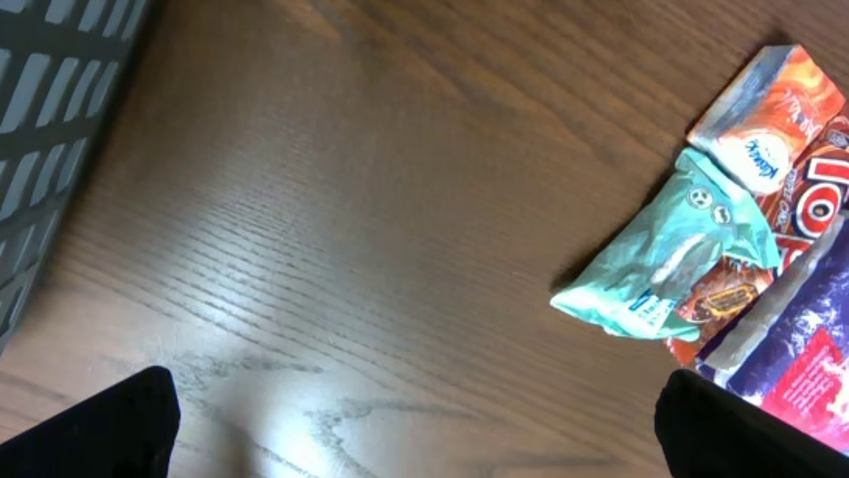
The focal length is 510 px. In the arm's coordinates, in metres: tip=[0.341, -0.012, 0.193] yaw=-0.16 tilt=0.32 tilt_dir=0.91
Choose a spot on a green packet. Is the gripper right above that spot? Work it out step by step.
Green packet: at (702, 224)
Going straight down, the gripper lands at: (356, 214)
Gap right in the image ≈ 0.191 m
Gap up in the image ≈ -0.001 m
Image right, in the arm's axes = (cos(yaw), sin(yaw)) = (cos(-0.16), sin(-0.16)) = (0.987, -0.159)
Image up, in the arm's axes = (-sin(yaw), cos(yaw)) = (0.159, 0.987)
Move = gap right · image right + gap up · image up = 0.191 · (0.987, -0.159) + (-0.001) · (0.159, 0.987) = (0.188, -0.031) m
Goal = tip + move = (0.341, -0.012) + (0.188, -0.031) = (0.529, -0.043) m
Distance to move = √(0.188² + (-0.031)²) = 0.191 m
Lined up (within 0.02 m)? 0.191 ≥ 0.02, so no
